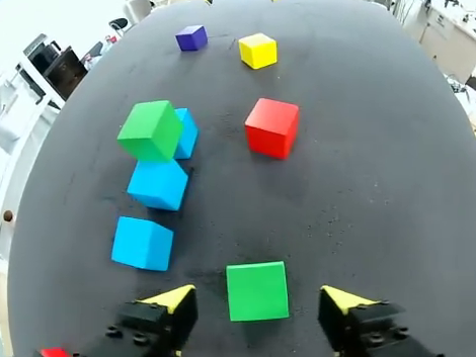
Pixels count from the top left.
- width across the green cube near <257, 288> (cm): 3.0
